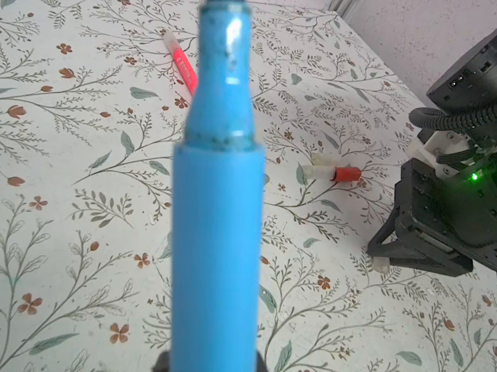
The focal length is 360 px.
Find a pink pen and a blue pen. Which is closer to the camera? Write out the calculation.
Pink pen: at (186, 72), depth ≈ 45.1 cm
Blue pen: at (219, 156), depth ≈ 5.5 cm
Compare the depths: 5.5 < 45.1
Closer to the camera: blue pen
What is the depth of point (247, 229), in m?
0.058
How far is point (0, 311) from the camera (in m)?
0.237
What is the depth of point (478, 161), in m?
0.282
